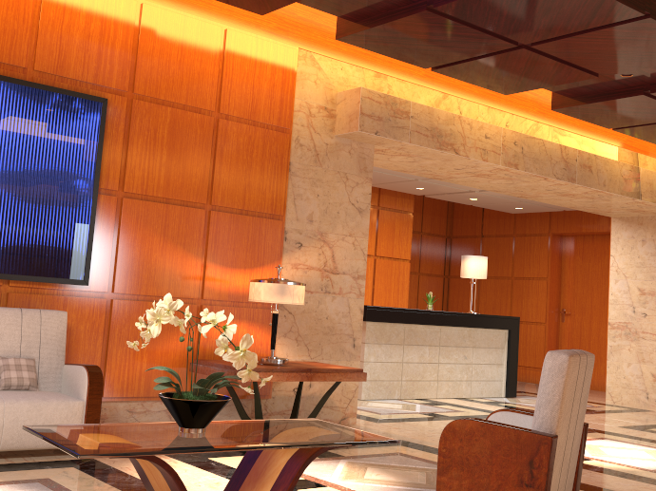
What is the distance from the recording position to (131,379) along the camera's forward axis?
669 centimetres

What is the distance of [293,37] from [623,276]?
6.98 metres

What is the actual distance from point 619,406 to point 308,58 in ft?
23.0

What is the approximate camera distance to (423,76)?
347 inches

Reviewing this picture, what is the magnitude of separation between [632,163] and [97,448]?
9.62 m

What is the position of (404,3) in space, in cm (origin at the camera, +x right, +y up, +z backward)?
(57, 180, -619)

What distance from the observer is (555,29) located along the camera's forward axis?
6.24 meters

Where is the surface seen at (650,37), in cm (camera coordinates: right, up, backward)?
(243, 157, -626)

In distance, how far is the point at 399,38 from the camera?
6710 millimetres

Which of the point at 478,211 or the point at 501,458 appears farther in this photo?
the point at 478,211

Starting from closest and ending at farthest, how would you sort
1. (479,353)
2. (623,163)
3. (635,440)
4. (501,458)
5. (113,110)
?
1. (501,458)
2. (113,110)
3. (635,440)
4. (623,163)
5. (479,353)

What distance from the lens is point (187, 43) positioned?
7026 mm

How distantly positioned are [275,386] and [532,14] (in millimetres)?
3866

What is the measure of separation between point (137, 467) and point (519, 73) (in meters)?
5.08

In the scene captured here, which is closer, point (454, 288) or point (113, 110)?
point (113, 110)

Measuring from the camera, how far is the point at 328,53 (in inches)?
315

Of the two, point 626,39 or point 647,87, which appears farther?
point 647,87

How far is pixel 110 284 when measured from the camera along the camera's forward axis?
21.7 feet

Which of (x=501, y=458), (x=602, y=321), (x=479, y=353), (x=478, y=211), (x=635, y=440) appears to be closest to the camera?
(x=501, y=458)

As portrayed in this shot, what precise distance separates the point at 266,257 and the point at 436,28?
250 cm

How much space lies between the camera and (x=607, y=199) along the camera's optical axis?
35.8 feet

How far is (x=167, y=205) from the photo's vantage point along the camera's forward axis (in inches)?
272

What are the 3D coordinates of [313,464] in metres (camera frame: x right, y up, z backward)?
(-0.10, -1.52, -5.93)
